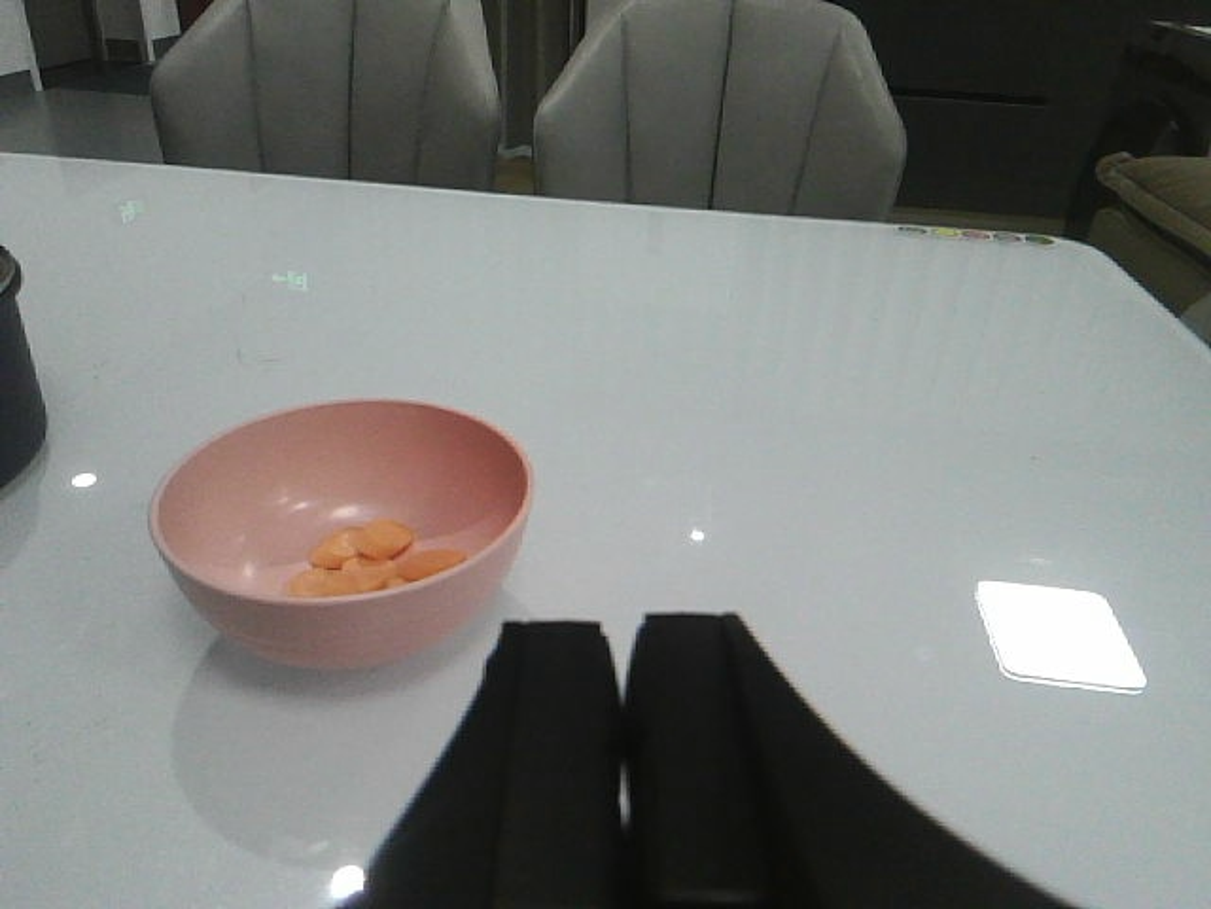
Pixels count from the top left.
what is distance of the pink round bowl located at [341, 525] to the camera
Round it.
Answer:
39 cm from the camera.
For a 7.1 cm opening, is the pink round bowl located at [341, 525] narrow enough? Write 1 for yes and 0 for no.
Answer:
0
